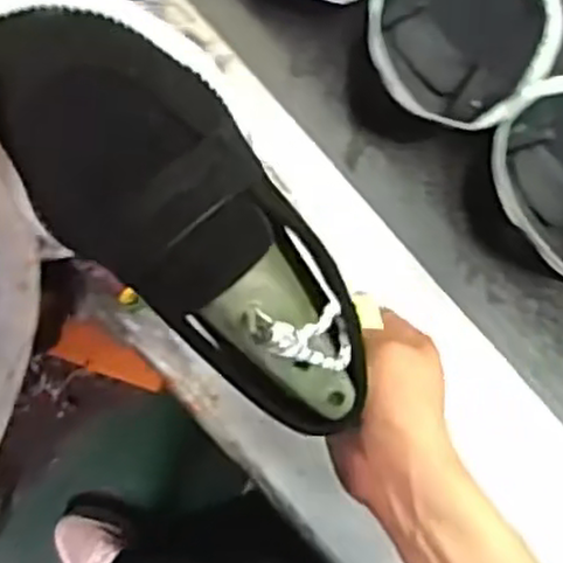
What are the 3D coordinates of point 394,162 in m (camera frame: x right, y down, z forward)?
(0.111, -0.117, 0.783)

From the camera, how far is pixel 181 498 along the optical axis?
1.359 meters

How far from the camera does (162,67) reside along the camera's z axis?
392 mm

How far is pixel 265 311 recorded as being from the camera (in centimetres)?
38.1

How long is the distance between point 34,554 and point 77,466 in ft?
0.469

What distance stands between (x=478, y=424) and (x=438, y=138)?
0.269 meters

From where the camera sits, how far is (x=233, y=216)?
0.384 metres

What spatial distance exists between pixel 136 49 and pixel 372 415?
0.735 feet

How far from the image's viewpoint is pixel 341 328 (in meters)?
0.423

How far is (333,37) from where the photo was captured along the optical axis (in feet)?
2.560

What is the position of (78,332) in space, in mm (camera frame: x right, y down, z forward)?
(-315, 76, 1281)

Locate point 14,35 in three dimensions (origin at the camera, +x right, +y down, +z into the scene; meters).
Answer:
(-0.122, -0.112, 0.358)

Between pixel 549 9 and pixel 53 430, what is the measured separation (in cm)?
100.4

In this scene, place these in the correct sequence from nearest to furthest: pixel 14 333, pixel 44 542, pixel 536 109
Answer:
pixel 14 333, pixel 536 109, pixel 44 542

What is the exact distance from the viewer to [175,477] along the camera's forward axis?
4.481 ft

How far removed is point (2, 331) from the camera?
67.0 cm

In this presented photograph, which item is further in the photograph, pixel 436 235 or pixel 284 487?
pixel 436 235

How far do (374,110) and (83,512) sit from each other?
0.858m

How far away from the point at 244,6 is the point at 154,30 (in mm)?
411

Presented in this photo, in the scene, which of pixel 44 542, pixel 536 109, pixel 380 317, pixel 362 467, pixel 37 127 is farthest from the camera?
pixel 44 542

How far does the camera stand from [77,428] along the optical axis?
54.03 inches

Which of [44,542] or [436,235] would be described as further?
[44,542]

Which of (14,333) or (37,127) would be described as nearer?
(37,127)
